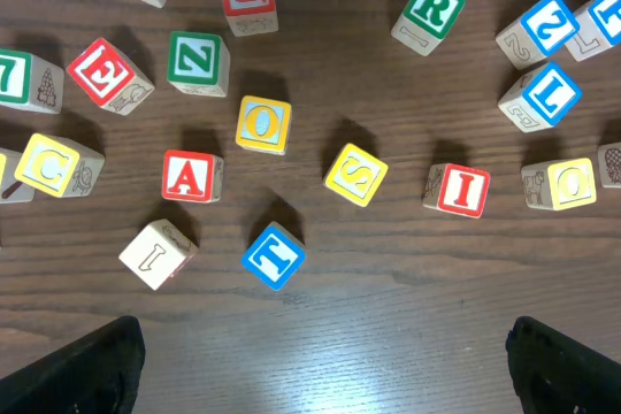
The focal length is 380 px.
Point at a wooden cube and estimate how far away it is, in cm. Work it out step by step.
Position in the image: (160, 251)
Edge pixels: (139, 233), (178, 272)
Size in the image = sqrt((178 - 139)**2 + (272 - 233)**2) = 55 px
True size ~ 3.3 cm
Depth = focal length * true size / size in the image = 380 * 3.3 / 55 = 22.8 cm
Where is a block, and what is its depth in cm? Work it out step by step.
Position in the image: (18, 82)
Edge pixels: (15, 108), (24, 52)
Size in the image = sqrt((24 - 15)**2 + (108 - 52)**2) = 57 px
True size ~ 3.3 cm
Depth = focal length * true size / size in the image = 380 * 3.3 / 57 = 22.0 cm
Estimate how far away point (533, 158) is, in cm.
26.6
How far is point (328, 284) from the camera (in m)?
0.262
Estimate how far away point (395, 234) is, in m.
0.263
